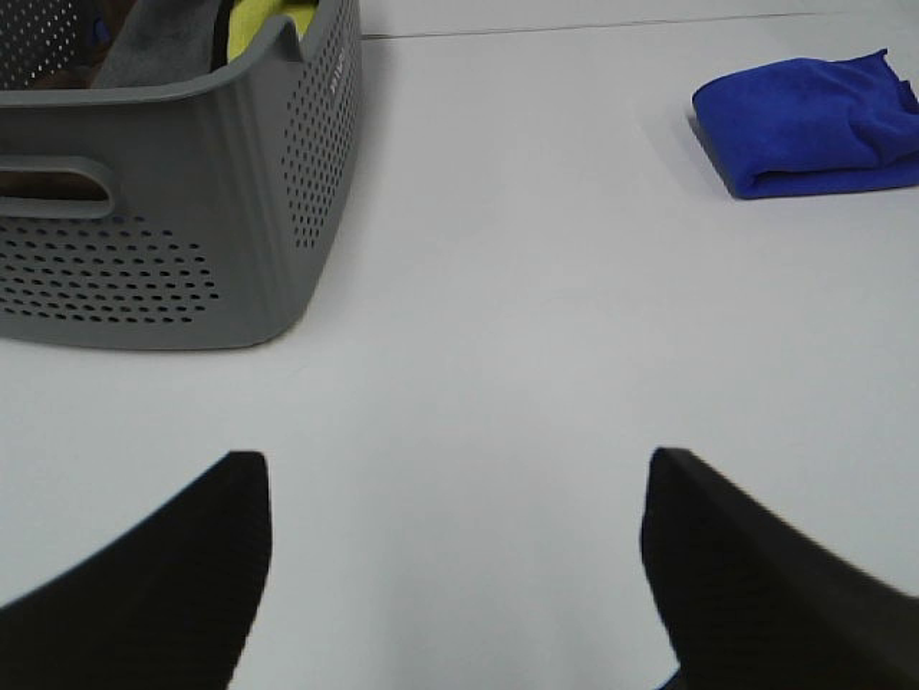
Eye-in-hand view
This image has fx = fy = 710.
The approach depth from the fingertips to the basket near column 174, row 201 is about 23.9 cm.
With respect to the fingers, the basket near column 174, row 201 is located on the left.
